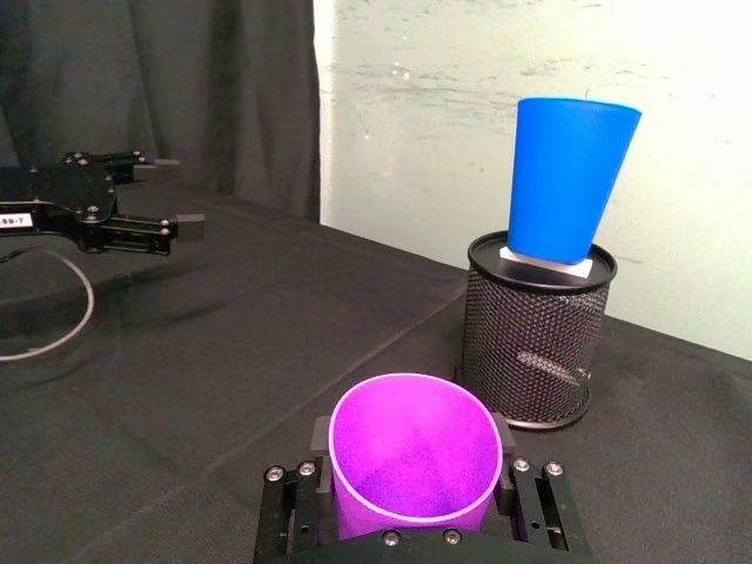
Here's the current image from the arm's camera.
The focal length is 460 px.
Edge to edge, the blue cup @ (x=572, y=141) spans 5.1 cm.
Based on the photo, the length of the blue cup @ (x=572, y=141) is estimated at 8.2 cm.
